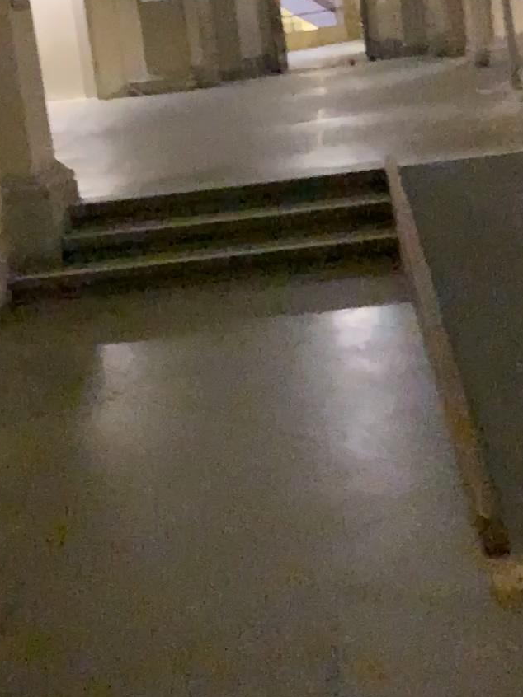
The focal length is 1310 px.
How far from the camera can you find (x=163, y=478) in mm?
4021

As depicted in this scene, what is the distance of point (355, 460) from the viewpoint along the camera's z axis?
13.0 ft

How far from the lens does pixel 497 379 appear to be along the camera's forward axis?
13.7 ft

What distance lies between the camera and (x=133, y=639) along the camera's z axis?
306 cm

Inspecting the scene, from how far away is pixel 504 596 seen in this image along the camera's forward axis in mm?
3055
